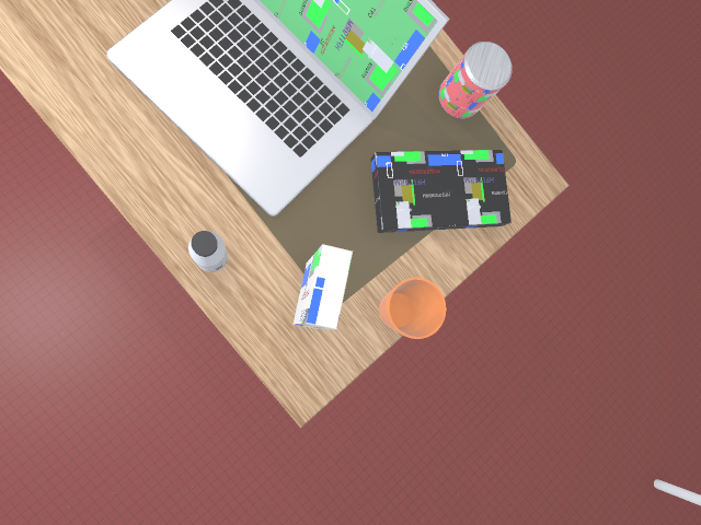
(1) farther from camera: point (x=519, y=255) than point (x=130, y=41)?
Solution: yes
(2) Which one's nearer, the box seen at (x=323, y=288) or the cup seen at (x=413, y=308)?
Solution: That would be the box.
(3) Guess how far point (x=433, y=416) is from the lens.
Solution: 149 centimetres, roughly.
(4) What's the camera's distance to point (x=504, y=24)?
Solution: It's roughly 171 centimetres from the lens.
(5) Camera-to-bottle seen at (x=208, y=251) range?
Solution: It's roughly 61 centimetres from the lens.
